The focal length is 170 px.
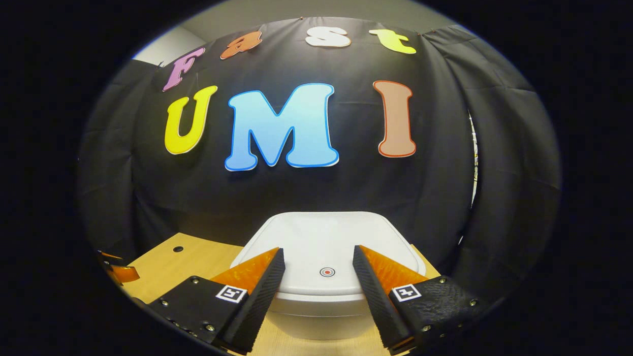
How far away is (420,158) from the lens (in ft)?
1.54

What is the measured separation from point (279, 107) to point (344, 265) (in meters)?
0.48

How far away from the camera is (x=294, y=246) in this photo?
0.588ft

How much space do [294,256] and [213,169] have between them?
1.564 ft

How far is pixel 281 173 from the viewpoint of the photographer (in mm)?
468

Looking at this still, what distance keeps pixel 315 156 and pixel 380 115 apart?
0.26 meters

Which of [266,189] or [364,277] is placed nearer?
[364,277]

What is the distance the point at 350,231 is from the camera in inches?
8.43

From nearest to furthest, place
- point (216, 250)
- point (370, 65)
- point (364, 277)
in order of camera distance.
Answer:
1. point (364, 277)
2. point (370, 65)
3. point (216, 250)

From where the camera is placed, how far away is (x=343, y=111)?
441mm

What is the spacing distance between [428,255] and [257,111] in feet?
2.86

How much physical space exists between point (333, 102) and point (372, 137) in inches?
6.59

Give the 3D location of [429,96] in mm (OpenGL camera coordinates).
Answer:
(426, 358, -431)

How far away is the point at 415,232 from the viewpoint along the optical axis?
50.9 cm

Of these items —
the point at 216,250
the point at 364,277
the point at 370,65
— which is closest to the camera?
the point at 364,277

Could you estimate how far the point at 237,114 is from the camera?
44.2 cm

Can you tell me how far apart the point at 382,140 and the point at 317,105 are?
0.742 feet

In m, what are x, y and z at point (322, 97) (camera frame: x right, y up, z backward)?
(0.018, 0.275, -0.431)

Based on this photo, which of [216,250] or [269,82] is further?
[216,250]

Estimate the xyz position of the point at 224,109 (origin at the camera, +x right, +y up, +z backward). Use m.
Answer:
(-0.317, 0.270, -0.449)

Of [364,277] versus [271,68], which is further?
[271,68]

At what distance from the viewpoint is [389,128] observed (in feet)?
1.48

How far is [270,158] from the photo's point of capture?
455 mm
